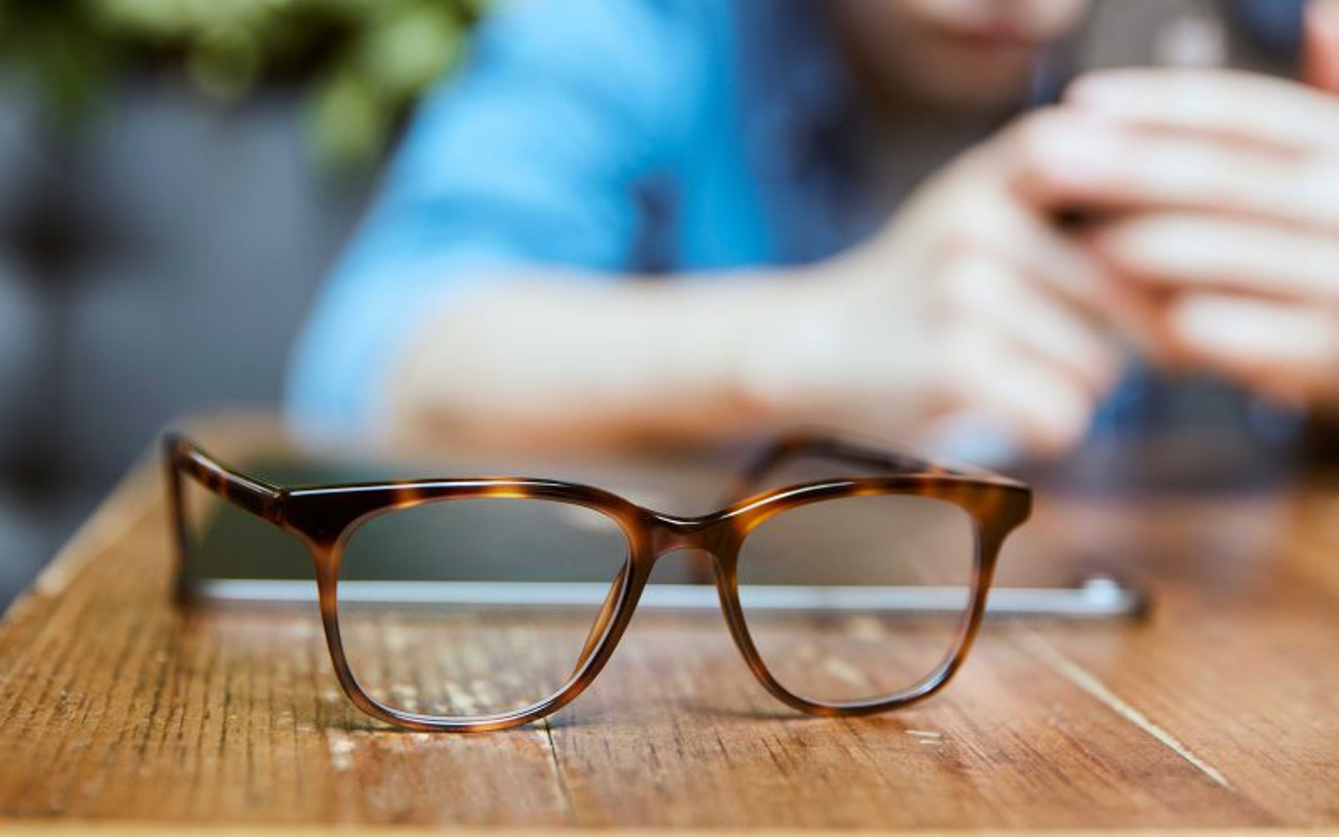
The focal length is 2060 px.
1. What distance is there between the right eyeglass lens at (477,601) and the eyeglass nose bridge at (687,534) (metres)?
0.067 metres
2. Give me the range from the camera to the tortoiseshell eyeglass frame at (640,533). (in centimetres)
35.2 centimetres
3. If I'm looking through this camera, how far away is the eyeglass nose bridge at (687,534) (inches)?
14.0 inches
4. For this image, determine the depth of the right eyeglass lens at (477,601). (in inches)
15.9 inches
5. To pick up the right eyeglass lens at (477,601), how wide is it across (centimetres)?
5.7 centimetres
